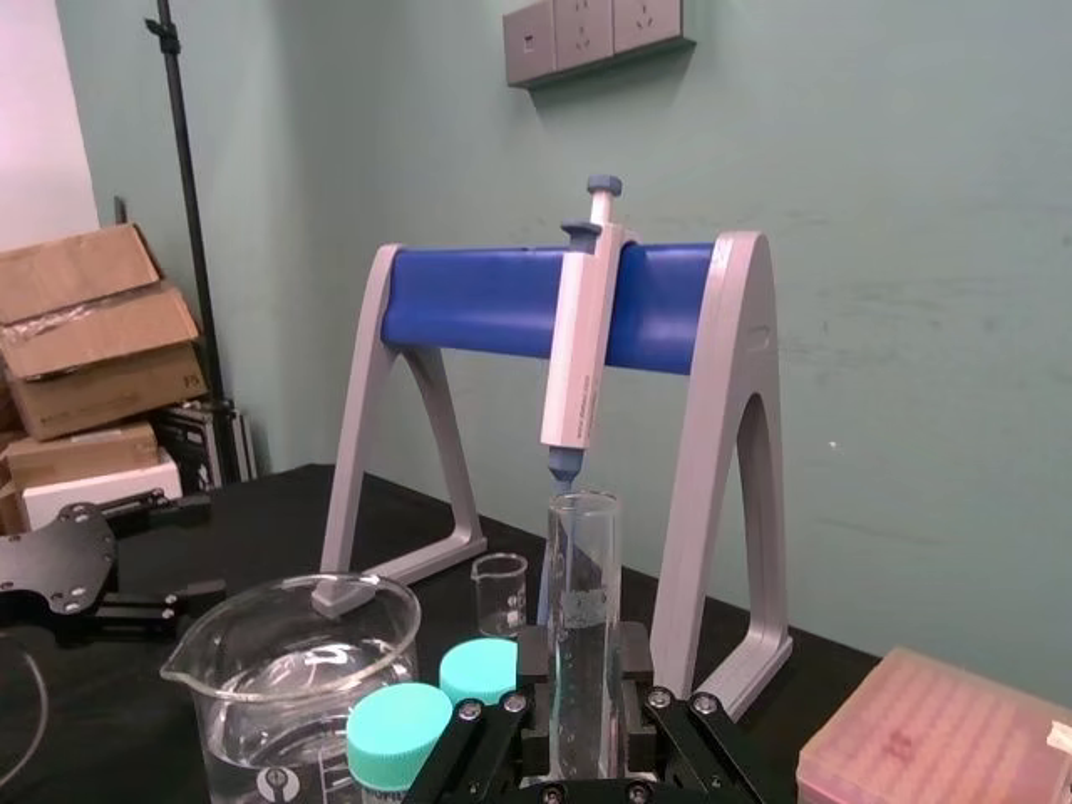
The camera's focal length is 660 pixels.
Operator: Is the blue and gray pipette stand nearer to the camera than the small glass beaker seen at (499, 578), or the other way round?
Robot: the blue and gray pipette stand
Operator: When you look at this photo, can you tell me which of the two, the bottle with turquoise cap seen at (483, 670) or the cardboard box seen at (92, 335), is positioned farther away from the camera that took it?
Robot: the cardboard box
